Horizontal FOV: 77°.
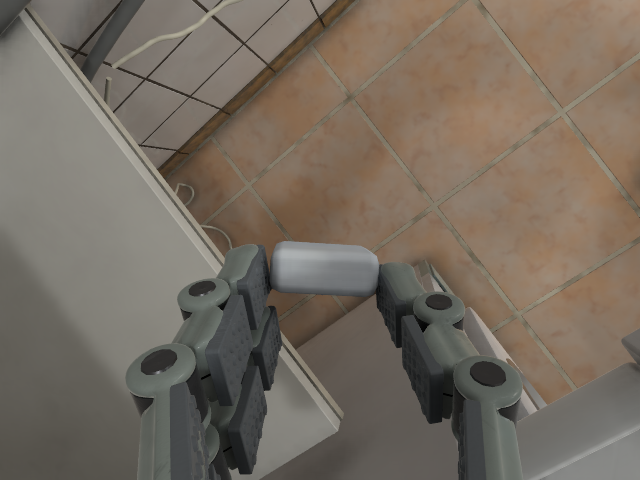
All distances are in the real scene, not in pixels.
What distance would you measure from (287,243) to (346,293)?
0.030 meters

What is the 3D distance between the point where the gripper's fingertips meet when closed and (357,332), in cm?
71.7

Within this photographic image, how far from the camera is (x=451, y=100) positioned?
0.970m

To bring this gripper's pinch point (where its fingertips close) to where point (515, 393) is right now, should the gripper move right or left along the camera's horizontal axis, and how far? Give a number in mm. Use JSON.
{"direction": "right", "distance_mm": 41}

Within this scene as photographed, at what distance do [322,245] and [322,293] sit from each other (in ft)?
0.068

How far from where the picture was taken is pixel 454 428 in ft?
0.327

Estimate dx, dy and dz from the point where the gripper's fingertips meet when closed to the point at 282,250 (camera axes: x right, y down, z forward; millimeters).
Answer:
(-15, -19, -7)

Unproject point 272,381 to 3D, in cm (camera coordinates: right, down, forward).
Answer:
(-1.6, 4.9, 13.8)

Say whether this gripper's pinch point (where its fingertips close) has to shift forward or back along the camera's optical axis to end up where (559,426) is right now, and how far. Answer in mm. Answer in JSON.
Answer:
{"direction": "forward", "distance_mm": 149}

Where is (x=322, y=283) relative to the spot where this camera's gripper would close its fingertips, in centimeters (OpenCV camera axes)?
(-0.1, -0.8, -0.7)

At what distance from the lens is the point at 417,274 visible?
928mm

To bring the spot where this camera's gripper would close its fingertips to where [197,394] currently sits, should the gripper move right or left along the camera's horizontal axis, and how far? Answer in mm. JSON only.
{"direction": "left", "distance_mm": 30}

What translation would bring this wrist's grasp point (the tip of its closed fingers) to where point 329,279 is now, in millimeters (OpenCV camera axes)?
(1, -9, -7)

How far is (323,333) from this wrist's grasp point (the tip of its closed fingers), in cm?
94.2

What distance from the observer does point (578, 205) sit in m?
0.950

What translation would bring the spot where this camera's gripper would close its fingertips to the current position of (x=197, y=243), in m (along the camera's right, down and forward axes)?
(-0.130, -0.019, 0.277)

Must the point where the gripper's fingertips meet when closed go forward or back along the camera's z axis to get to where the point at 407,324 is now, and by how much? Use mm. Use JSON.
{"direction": "back", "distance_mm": 30}

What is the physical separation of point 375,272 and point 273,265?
35 millimetres

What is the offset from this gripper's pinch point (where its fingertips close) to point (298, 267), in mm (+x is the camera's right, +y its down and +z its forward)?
(-9, -13, -8)

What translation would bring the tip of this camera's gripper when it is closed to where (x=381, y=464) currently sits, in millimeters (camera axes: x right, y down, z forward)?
(55, 184, 226)
